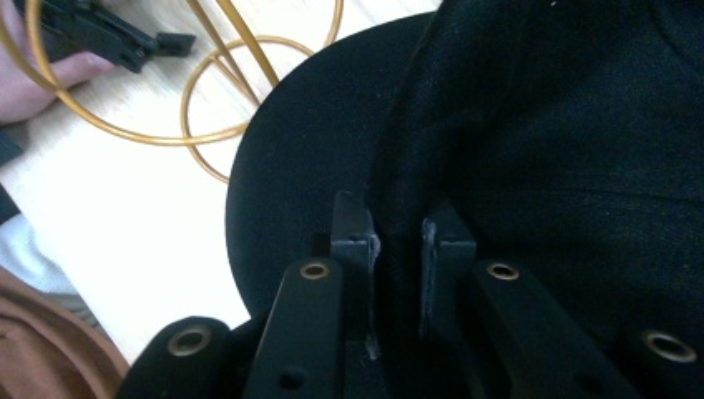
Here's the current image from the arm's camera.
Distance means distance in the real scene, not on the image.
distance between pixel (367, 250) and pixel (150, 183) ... 338 millimeters
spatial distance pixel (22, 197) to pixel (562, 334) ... 459 millimeters
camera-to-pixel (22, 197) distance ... 349 millimeters
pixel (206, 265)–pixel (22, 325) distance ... 194 millimeters
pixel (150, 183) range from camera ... 352 millimeters
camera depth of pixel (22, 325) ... 352 millimeters
